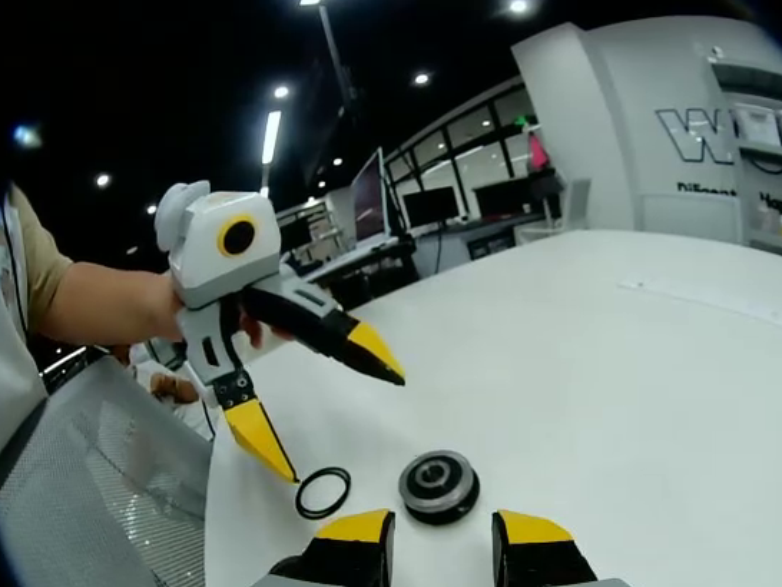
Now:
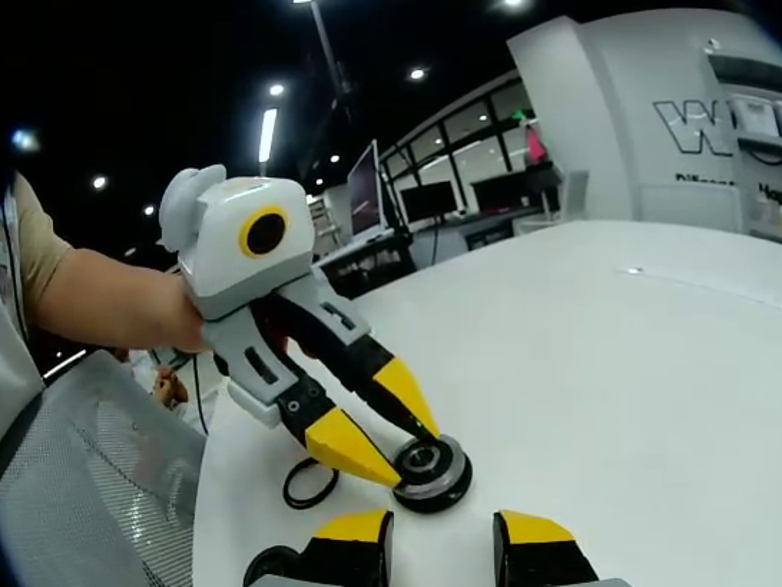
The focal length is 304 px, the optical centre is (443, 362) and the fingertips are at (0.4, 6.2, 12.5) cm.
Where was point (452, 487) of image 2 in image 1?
[461, 501]
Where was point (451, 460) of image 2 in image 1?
[461, 476]
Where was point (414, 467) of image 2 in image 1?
[425, 482]
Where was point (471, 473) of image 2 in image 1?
[479, 488]
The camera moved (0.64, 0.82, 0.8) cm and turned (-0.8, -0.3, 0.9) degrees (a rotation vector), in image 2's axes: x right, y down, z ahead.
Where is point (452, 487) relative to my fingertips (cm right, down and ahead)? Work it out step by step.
Match in image 1: (461, 501)
Lens distortion: small
Corrected for the turn = (461, 501) rotated by (0.8, 0.3, -0.9) degrees = (465, 496)
Parallax in x = 465 - 452 = 13 px
Pixels from centre = 465 - 443 = 22 px
Depth = (focal length * move right - pixels from centre * move ahead) / parallax = (304 * 0.64 - 22 * 0.8) / 13 = (194.56 - 17.6) / 13 = 176.96 / 13 = 13.6 cm
Right of the camera: about 0.4 cm
Down from the camera: about 5.9 cm
From the fingertips = (right, down, depth) - fingertips = (0.4, 5.9, 13.6) - (0.4, 6.2, 12.5) = (0.0, -0.3, 1.1) cm
Would the fingertips close on that exact spot? maybe
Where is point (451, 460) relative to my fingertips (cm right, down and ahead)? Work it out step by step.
Match in image 1: (461, 476)
Lens distortion: small
Corrected for the turn = (461, 476) rotated by (0.8, 0.3, -0.9) degrees = (464, 471)
Parallax in x = 464 - 451 = 13 px
Pixels from centre = 464 - 443 = 21 px
Depth = (focal length * move right - pixels from centre * move ahead) / parallax = (304 * 0.64 - 21 * 0.8) / 13 = (194.56 - 16.8) / 13 = 177.76 / 13 = 13.7 cm
Right of the camera: about 0.4 cm
Down from the camera: about 4.6 cm
From the fingertips = (right, down, depth) - fingertips = (0.4, 4.6, 13.7) - (0.4, 6.2, 12.5) = (0.0, -1.6, 1.2) cm
Would the fingertips close on that exact spot? maybe
